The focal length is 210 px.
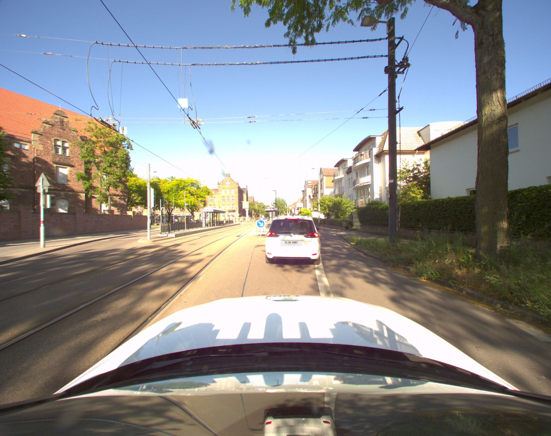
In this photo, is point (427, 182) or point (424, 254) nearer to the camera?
point (424, 254)

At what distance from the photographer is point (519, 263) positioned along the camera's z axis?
427 cm

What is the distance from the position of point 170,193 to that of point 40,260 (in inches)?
1925

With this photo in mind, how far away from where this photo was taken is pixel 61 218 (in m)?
18.5

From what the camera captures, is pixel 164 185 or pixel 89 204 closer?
pixel 89 204

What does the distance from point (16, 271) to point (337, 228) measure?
954 inches

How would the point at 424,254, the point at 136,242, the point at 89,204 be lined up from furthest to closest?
the point at 89,204, the point at 136,242, the point at 424,254

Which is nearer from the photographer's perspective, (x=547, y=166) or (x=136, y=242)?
(x=547, y=166)

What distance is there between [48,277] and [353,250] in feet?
36.1

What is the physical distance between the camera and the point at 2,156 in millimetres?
16459

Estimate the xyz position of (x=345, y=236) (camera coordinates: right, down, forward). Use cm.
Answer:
(492, 147, 1543)

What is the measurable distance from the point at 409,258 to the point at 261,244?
24.8 feet

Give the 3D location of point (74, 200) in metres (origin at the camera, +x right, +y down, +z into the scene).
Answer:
(-31.54, -2.50, 31.82)

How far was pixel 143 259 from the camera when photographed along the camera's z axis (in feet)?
27.1

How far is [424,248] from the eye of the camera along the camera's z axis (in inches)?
226

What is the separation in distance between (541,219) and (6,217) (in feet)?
91.7

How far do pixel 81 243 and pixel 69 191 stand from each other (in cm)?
2577

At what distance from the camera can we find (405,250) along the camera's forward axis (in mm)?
6562

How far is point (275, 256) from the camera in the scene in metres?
6.39

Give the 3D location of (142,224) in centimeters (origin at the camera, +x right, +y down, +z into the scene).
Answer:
(-2179, 121, 3287)

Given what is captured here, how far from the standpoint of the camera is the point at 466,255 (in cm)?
496

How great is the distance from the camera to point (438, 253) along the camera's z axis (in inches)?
219

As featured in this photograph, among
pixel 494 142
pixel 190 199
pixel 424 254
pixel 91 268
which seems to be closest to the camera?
pixel 494 142
